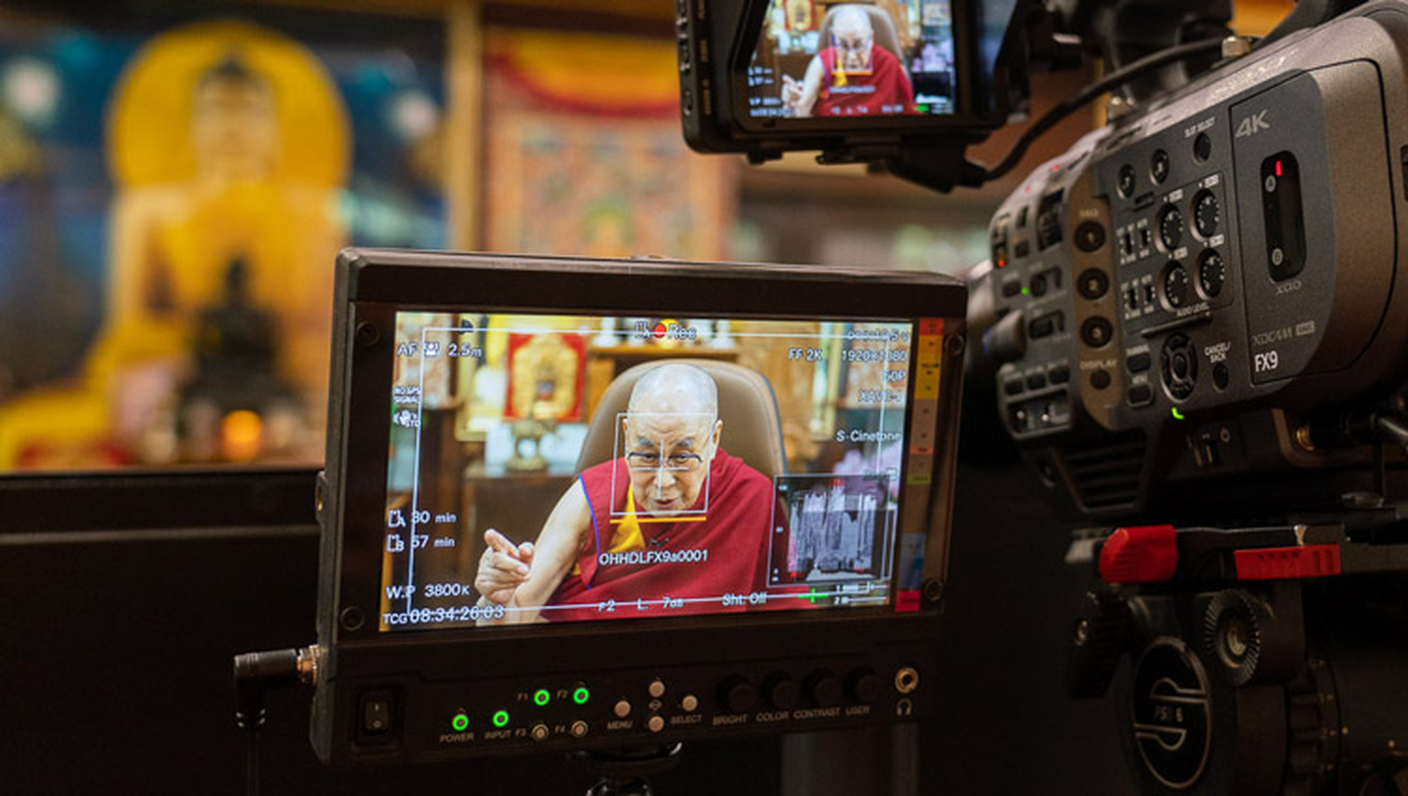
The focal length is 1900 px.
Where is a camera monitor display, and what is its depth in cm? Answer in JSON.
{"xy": [627, 504], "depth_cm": 57.4}
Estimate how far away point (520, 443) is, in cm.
56.0
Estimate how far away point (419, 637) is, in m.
0.553
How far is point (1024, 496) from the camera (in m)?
0.782
